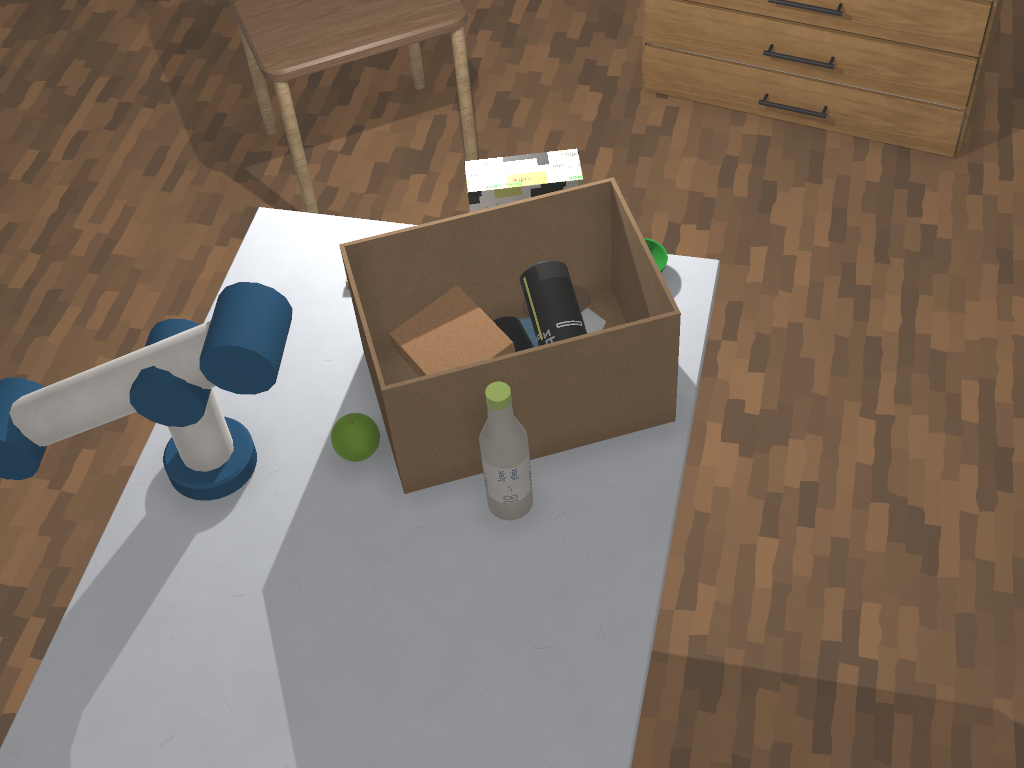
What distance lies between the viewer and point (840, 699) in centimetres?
229.5

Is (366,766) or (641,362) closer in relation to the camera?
(366,766)

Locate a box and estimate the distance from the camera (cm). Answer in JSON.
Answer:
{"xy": [449, 335], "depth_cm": 178.9}

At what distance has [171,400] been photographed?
1.671 m

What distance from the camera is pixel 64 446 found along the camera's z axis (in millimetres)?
2738

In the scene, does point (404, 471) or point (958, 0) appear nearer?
point (404, 471)

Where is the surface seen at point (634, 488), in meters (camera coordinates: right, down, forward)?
(0.161, 0.137, 1.796)

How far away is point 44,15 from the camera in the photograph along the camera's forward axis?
366.2cm

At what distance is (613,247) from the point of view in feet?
6.341

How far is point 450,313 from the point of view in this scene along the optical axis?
5.924 ft

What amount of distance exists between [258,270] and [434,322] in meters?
0.417

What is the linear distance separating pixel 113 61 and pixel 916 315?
82.62 inches

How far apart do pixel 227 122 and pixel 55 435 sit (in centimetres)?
173.6

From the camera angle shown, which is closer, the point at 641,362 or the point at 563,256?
the point at 641,362

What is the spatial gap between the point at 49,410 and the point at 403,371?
48.3 centimetres

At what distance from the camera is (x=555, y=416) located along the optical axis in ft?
5.833

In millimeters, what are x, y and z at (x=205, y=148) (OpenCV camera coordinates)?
(-734, -564, 3280)

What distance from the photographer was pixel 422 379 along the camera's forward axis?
5.412 feet
